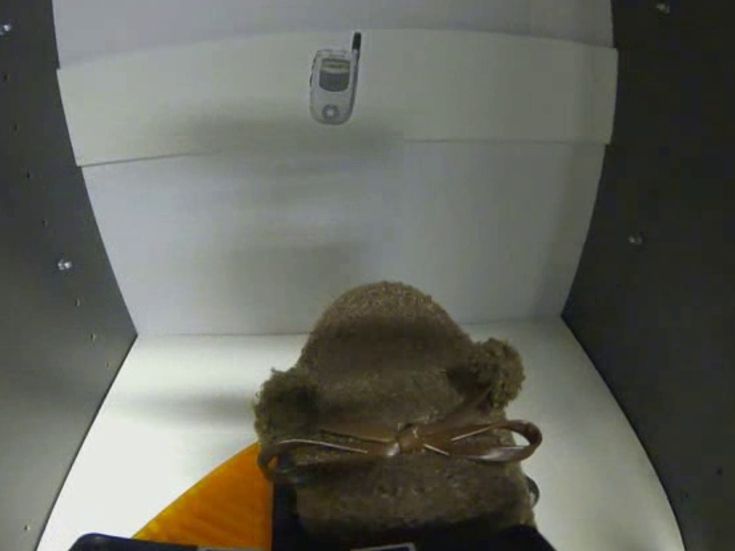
Prompt: What's the depth of the cabinet floor @ (169, 411) in this frame, in millimeters? No need to be exact. Reply in plain English.
Response: Looks like 242 millimetres.

Prompt: What's farther from the viewpoint: the surface at (171, 499) or the surface at (185, 414)? Reply in plain English.
Response: Farther: the surface at (185, 414)

Prompt: please estimate depth for the surface at (468, 194)
(Unit: millimeters) No need to be exact. Reply in plain English.
Response: Around 261 millimetres.

